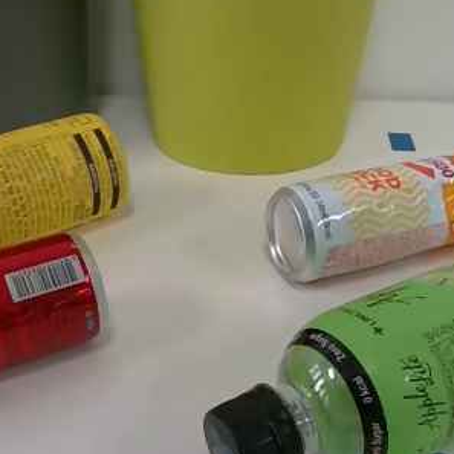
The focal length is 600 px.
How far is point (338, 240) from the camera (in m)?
0.306
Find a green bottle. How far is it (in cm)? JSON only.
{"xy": [395, 379], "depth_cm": 19.4}
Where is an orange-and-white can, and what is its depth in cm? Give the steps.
Location: (376, 216)
Endpoints: (378, 168), (400, 257)
Size in the image = sqrt((400 - 378)**2 + (257 - 168)**2) = 92 px
Real size ~ 5.0 cm
Distance from the camera = focal length * real size / size in the image = 600 * 5.0 / 92 = 32.6 cm
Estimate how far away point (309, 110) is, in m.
0.422
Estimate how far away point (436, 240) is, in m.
0.333
